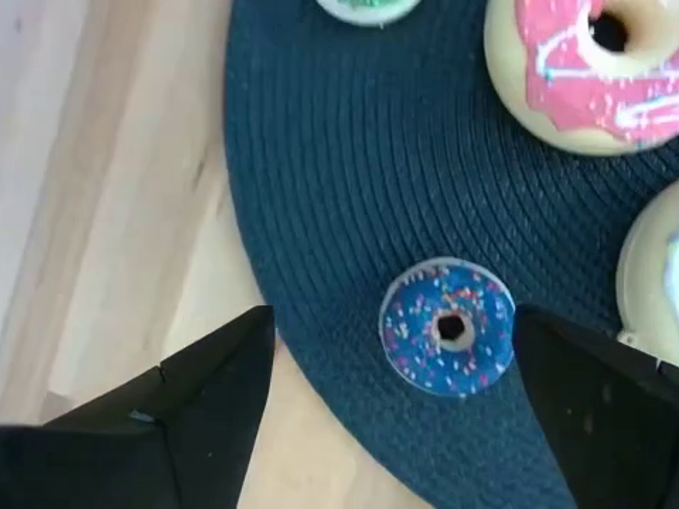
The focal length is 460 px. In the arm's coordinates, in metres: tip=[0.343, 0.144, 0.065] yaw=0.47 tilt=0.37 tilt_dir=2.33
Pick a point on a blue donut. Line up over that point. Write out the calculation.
Blue donut: at (447, 325)
Spot straight below the gripper: (406, 305)
Gap right in the image ≈ 0.015 m
Gap up in the image ≈ -0.009 m
Image right, in the arm's axes = (cos(yaw), sin(yaw)) = (cos(0.47), sin(0.47)) = (0.892, 0.453)
Image up, in the arm's axes = (-sin(yaw), cos(yaw)) = (-0.453, 0.892)
Move = gap right * image right + gap up * image up = 0.015 * (0.892, 0.453) + (-0.009) * (-0.453, 0.892) = (0.017, -0.001) m
New position = tip + move = (0.343, 0.144) + (0.017, -0.001) = (0.360, 0.143) m
Distance to move = sqrt(0.017^2 + (-0.001)^2) = 0.017 m
Already lined up (within 0.02 m)? 0.017 < 0.02, so yes
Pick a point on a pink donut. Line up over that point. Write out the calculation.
Pink donut: at (618, 64)
Spot straight below the gripper: (406, 305)
Gap right in the image ≈ 0.067 m
Gap up in the image ≈ 0.079 m
Image right, in the arm's axes = (cos(yaw), sin(yaw)) = (cos(0.47), sin(0.47)) = (0.892, 0.453)
Image up, in the arm's axes = (-sin(yaw), cos(yaw)) = (-0.453, 0.892)
Move = gap right * image right + gap up * image up = 0.067 * (0.892, 0.453) + 0.079 * (-0.453, 0.892) = (0.024, 0.101) m
New position = tip + move = (0.343, 0.144) + (0.024, 0.101) = (0.367, 0.245) m
Distance to move = sqrt(0.024^2 + 0.101^2) = 0.104 m
Already lined up (within 0.02 m)? 0.104 >= 0.02, so no
